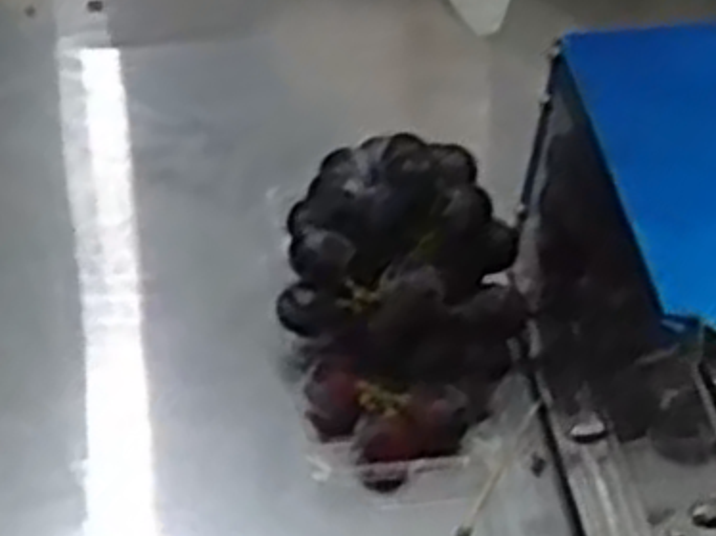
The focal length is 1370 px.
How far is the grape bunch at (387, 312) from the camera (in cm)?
65.4
